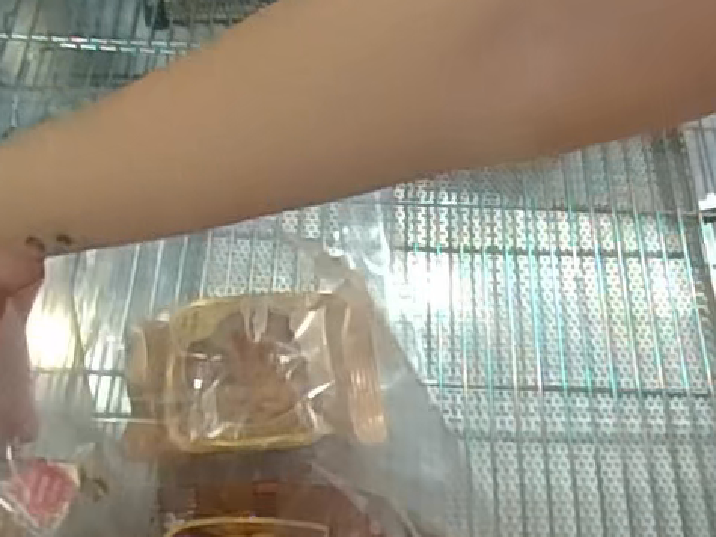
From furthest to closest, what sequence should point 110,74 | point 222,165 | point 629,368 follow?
point 110,74, point 629,368, point 222,165

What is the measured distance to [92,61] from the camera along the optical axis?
0.692 m

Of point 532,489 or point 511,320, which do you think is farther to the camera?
point 511,320

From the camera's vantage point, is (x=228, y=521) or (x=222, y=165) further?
(x=228, y=521)

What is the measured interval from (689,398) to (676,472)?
5.0 centimetres

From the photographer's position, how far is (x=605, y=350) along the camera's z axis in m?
0.584

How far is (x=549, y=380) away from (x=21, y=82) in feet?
1.500

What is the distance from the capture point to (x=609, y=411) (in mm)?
559

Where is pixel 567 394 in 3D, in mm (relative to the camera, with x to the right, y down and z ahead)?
(130, 78, 565)

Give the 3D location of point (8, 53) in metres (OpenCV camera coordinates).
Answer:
(-0.264, -0.162, 0.694)

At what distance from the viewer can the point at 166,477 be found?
1.488ft

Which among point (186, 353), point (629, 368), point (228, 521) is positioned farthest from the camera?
point (629, 368)

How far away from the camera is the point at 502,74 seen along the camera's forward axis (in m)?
0.309

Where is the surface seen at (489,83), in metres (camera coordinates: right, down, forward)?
(0.045, -0.063, 0.312)

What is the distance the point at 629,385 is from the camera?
1.868ft

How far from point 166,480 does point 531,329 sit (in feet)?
0.850

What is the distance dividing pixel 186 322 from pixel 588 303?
26.7 cm

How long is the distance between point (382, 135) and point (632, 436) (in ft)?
1.006

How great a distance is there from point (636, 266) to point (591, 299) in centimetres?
4.3

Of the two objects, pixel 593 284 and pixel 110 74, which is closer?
pixel 593 284

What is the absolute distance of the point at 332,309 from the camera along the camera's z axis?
51.6 cm

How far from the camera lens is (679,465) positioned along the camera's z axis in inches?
21.18

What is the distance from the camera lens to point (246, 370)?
1.606 ft
